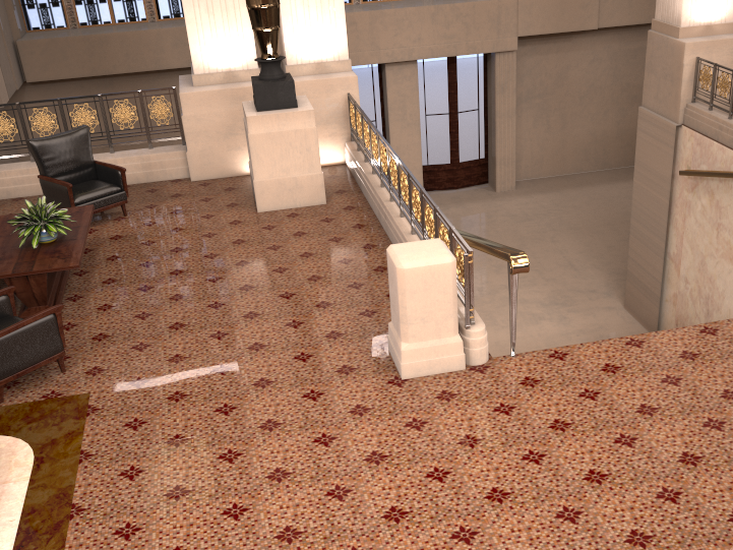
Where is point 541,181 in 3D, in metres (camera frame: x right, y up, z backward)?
(3.66, 1.94, -18.83)

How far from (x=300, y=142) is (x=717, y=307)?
5.45 metres

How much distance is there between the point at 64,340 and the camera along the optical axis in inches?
248

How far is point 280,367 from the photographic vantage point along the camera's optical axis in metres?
6.22

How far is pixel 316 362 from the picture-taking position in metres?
6.25

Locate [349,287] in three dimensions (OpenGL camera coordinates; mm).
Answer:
(-139, -105, -7377)

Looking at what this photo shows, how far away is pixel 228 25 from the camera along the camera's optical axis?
10059 millimetres

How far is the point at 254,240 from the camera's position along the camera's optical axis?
8501 millimetres

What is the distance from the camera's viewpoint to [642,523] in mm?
4423

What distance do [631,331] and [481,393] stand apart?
7.47 meters

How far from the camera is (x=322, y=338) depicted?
658 cm

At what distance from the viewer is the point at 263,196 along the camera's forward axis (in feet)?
30.0

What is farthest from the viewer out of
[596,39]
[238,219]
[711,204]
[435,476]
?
[596,39]

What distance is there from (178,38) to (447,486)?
13055mm

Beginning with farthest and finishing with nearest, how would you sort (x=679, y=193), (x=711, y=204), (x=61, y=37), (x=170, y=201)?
(x=61, y=37)
(x=679, y=193)
(x=711, y=204)
(x=170, y=201)

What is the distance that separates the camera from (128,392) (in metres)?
6.06

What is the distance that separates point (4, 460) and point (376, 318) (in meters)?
2.75

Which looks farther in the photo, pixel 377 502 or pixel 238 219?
pixel 238 219

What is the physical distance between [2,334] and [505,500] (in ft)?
11.3

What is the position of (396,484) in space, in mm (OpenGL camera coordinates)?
(168, -1163, -4892)

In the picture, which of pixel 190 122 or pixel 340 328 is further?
pixel 190 122

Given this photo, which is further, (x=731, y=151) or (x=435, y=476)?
(x=731, y=151)

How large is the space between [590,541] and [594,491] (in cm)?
41
